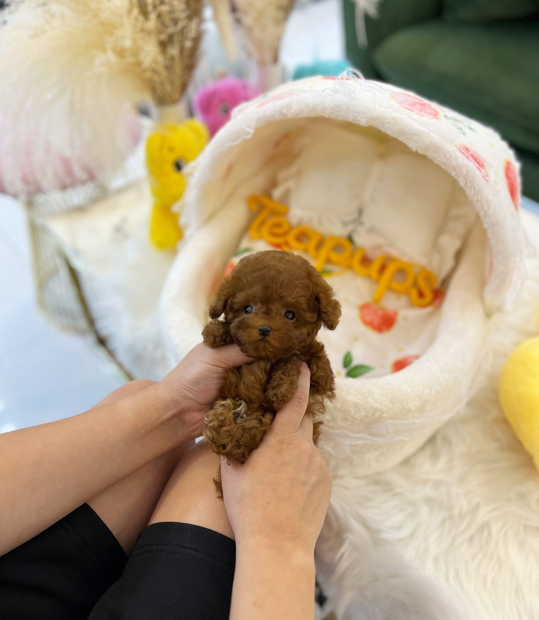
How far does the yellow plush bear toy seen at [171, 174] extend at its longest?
20.7 centimetres
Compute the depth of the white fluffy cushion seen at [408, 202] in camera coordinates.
89.2 centimetres
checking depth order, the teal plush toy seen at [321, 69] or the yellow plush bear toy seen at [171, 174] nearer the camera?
the yellow plush bear toy
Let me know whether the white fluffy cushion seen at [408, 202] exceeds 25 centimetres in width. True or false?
false
